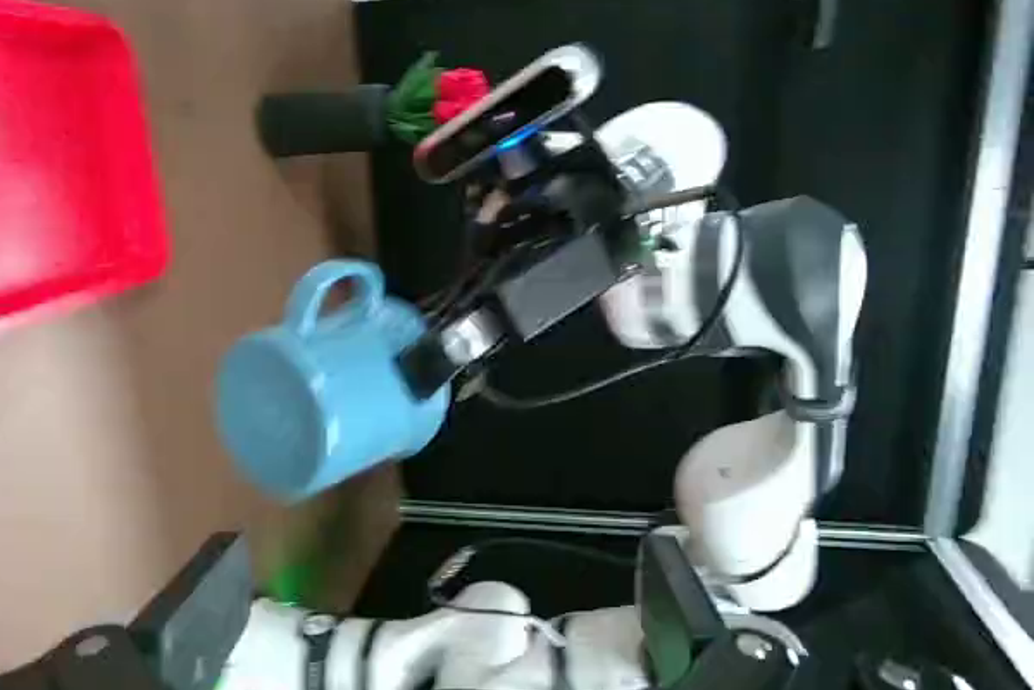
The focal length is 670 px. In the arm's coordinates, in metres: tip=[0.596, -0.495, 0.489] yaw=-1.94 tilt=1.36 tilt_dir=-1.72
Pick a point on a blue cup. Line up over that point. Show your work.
Blue cup: pixel (316, 402)
Where the gripper would land: left of the picture
Offset right in the picture ≈ 0.133 m
Offset up in the picture ≈ 0.029 m
Picture right, in the arm's axes = (cos(yaw), sin(yaw)) = (cos(-1.94), sin(-1.94)) = (-0.361, -0.933)
Picture up, in the arm's axes = (-sin(yaw), cos(yaw)) = (0.933, -0.361)
Move = offset right × picture right + offset up × picture up = 0.133 × (-0.361, -0.933) + 0.029 × (0.933, -0.361) = (-0.021, -0.135) m
Goal = tip + move = (0.596, -0.495) + (-0.021, -0.135) = (0.575, -0.630) m
Distance to move = √((-0.021)² + (-0.135)²) = 0.137 m
Lined up to begin with (within 0.02 m)? 0.137 ≥ 0.02, so no
